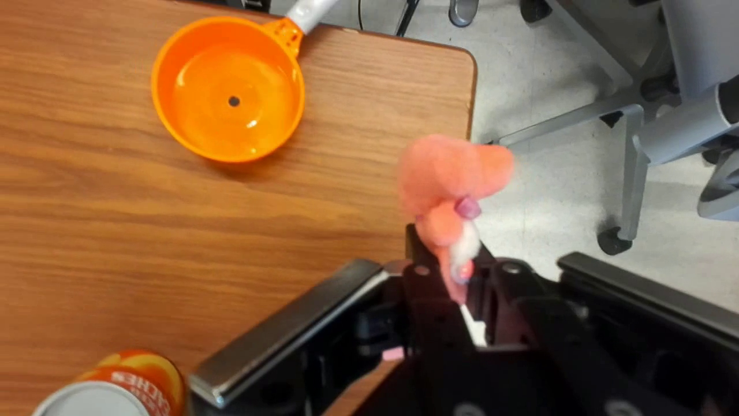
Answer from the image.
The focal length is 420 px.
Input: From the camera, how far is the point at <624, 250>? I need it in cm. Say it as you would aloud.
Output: one hundred ten centimetres
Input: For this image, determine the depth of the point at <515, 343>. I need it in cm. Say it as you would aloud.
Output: ten centimetres
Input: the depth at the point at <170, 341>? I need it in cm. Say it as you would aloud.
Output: twenty-nine centimetres
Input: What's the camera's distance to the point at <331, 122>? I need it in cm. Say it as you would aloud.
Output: thirty centimetres
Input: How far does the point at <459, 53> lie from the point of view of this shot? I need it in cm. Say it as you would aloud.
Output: thirty centimetres
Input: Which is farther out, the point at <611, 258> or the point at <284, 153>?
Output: the point at <611, 258>
